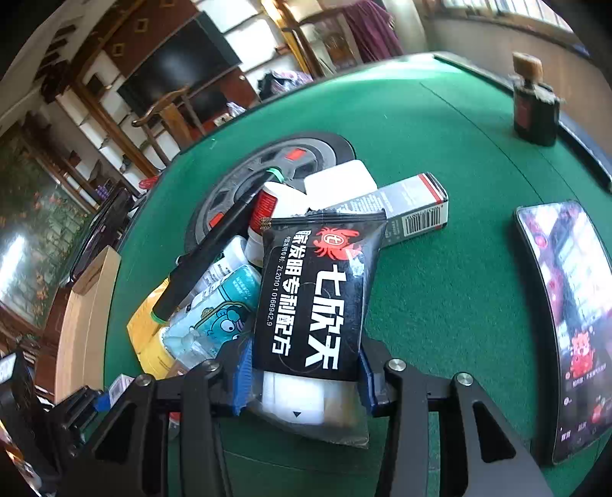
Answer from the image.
is pixel (395, 283) further away than 20 cm from cam
True or false? -> false
Looking at this photo, is pixel (311, 316) or pixel (201, 106) farther from where the picture was taken? Reply in plain English. -> Pixel (201, 106) is more distant.
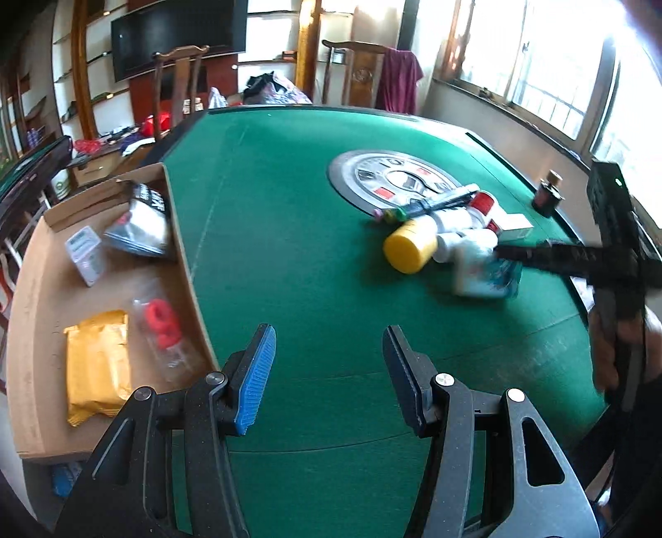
is pixel (205, 352) further away than 25 cm from cam
True or false? -> false
Looking at this photo, is pixel (394, 440) or pixel (463, 83) farther from where the picture was taken? Reply in plain English. -> Pixel (463, 83) is more distant.
